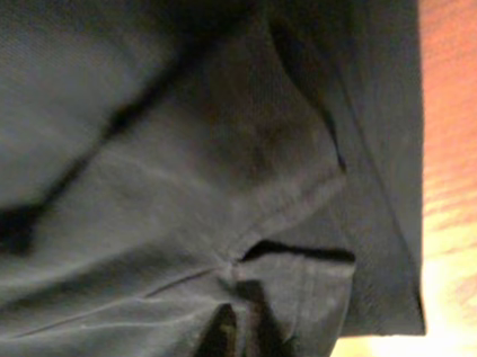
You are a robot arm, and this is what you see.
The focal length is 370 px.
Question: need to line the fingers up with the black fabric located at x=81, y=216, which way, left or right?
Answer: left

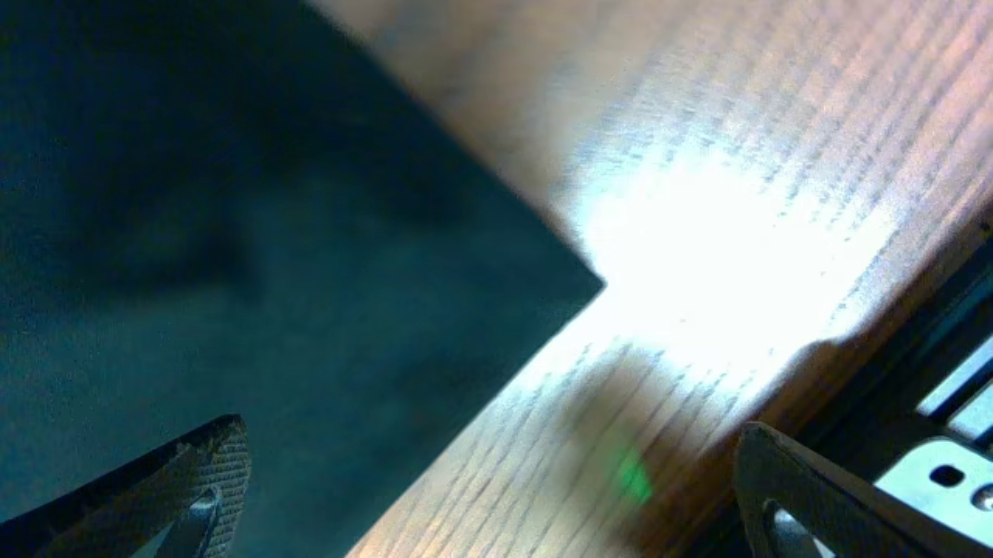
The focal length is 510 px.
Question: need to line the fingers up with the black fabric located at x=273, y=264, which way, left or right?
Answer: left

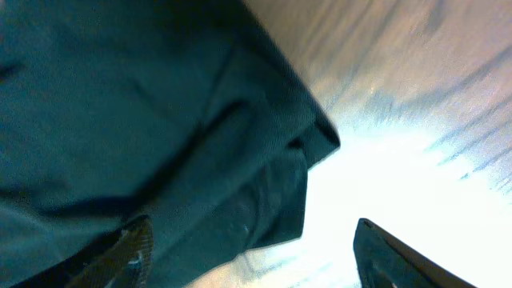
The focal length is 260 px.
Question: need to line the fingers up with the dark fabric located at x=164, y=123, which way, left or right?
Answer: left

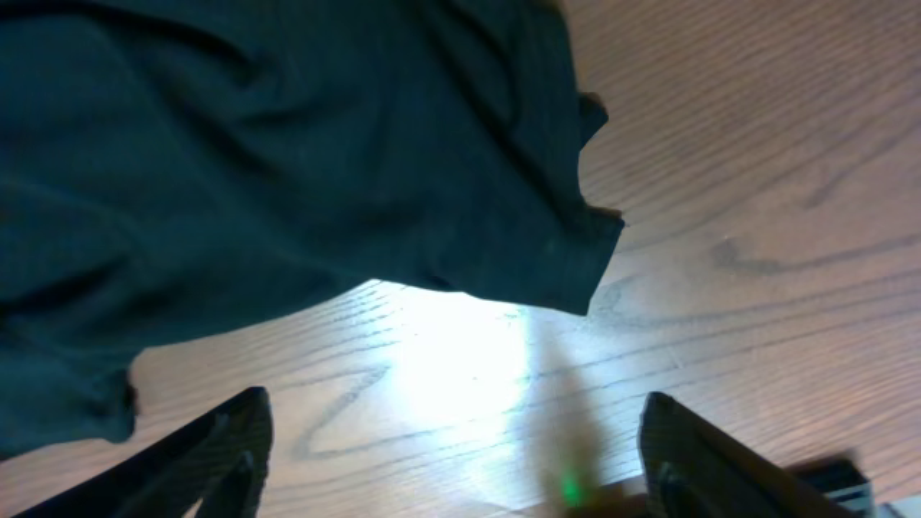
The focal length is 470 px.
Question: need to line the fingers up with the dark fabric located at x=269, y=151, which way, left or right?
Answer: left

